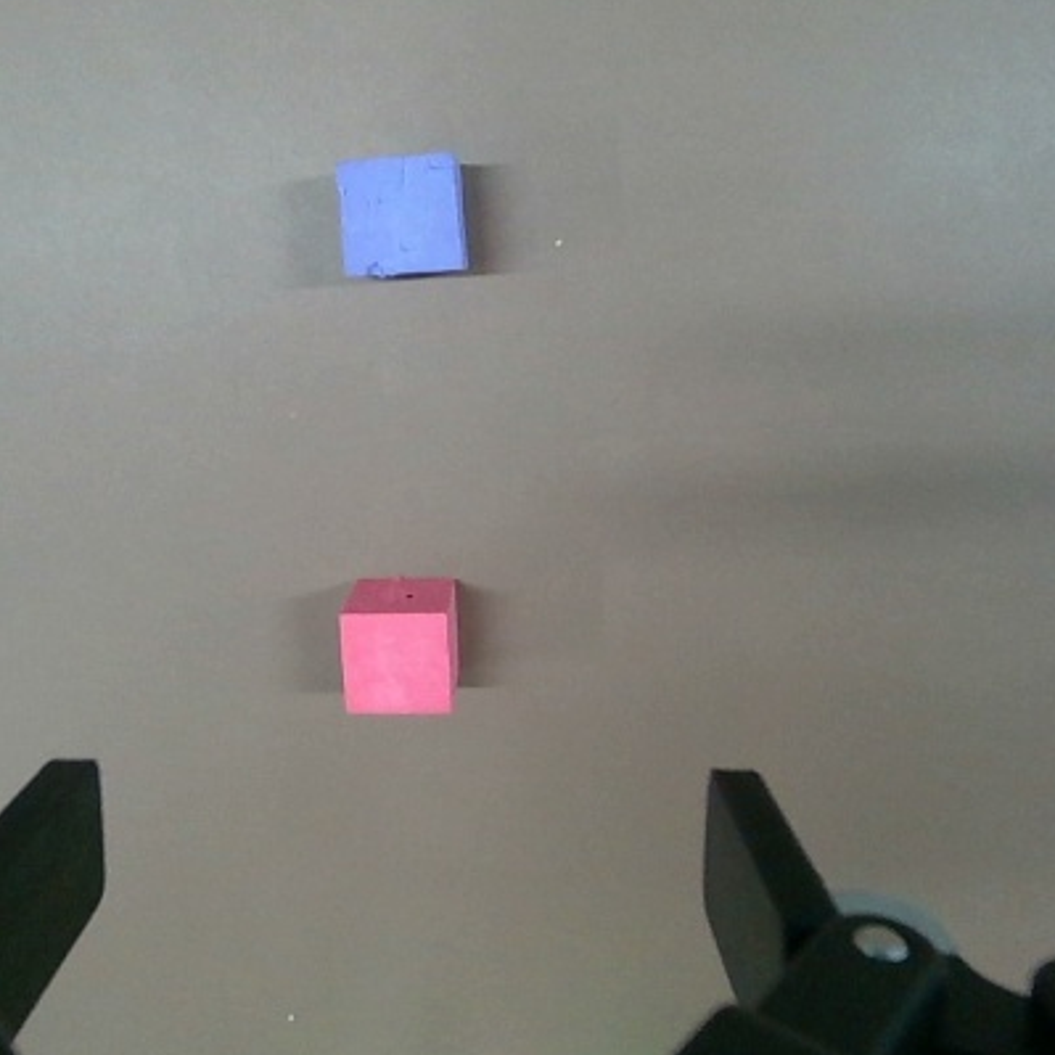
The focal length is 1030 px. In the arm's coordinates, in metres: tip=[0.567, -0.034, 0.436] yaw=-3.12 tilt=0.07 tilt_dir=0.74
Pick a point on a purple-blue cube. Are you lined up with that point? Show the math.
Purple-blue cube: pixel (400, 202)
Spot straight below the gripper: (493, 444)
Error right in the image ≈ -0.044 m
Error up in the image ≈ 0.134 m
Image right, in the arm's axes = (cos(yaw), sin(yaw)) = (cos(-3.12), sin(-3.12)) = (-1.000, -0.022)
Image up, in the arm's axes = (-sin(yaw), cos(yaw)) = (0.022, -1.000)
Move = error right × image right + error up × image up = -0.044 × (-1.000, -0.022) + 0.134 × (0.022, -1.000) = (0.047, -0.133) m
New position = tip + move = (0.567, -0.034) + (0.047, -0.133) = (0.614, -0.167) m
Length of the move = √(0.047² + (-0.133)²) = 0.141 m
Lined up (within 0.02 m)? 0.141 ≥ 0.02, so no
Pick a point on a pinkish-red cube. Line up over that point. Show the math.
Pinkish-red cube: pixel (395, 620)
Spot straight below the gripper: (493, 444)
Error right in the image ≈ -0.054 m
Error up in the image ≈ -0.089 m
Image right, in the arm's axes = (cos(yaw), sin(yaw)) = (cos(-3.12), sin(-3.12)) = (-1.000, -0.022)
Image up, in the arm's axes = (-sin(yaw), cos(yaw)) = (0.022, -1.000)
Move = error right × image right + error up × image up = -0.054 × (-1.000, -0.022) + (-0.089) × (0.022, -1.000) = (0.052, 0.090) m
New position = tip + move = (0.567, -0.034) + (0.052, 0.090) = (0.619, 0.056) m
Length of the move = √(0.052² + 0.090²) = 0.104 m
Lined up before the move (within 0.02 m)? 0.104 ≥ 0.02, so no
